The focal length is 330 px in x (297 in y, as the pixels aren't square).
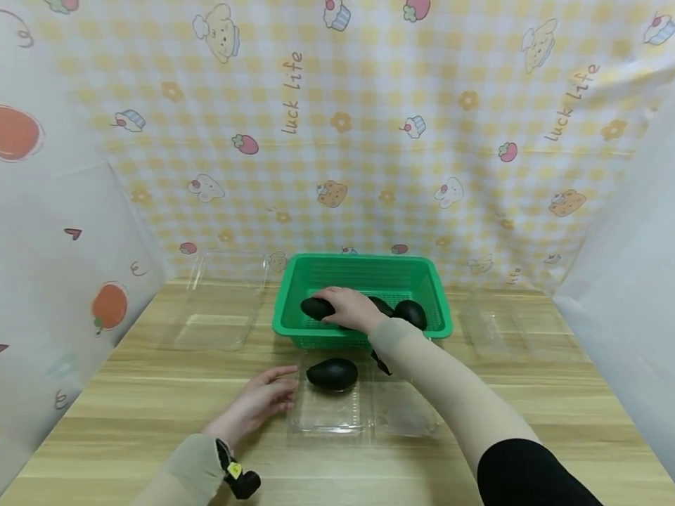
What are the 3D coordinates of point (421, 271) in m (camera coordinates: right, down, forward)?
(0.202, 0.050, 0.775)

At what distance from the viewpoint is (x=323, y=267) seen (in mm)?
830

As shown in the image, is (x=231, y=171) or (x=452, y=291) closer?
(x=231, y=171)

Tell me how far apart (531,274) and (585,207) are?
0.232m

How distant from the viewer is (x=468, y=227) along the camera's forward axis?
2.330 ft

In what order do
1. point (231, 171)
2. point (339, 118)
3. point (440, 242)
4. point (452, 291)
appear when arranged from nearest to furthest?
point (339, 118) → point (231, 171) → point (440, 242) → point (452, 291)

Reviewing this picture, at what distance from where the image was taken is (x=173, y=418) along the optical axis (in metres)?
0.563

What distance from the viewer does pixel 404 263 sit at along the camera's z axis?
0.793 metres

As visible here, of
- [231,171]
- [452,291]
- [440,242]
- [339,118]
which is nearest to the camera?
[339,118]

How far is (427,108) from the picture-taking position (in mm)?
558

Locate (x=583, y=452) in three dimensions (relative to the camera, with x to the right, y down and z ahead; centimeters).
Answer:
(41.7, 37.7, 51.9)

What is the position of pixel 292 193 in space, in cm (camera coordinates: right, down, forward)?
(-9.2, -13.7, 69.9)

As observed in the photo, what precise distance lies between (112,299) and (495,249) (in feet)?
2.769

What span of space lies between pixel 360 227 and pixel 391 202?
0.101 metres

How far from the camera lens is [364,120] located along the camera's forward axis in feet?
1.892

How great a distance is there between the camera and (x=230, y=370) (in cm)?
64.4

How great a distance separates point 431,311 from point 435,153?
1.215 ft

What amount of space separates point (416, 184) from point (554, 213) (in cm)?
31.2

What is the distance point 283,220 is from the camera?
2.445 feet

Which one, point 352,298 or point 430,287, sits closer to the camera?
point 352,298

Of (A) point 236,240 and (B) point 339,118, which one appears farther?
(A) point 236,240

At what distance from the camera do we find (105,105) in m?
0.589

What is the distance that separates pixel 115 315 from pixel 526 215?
89.0 cm
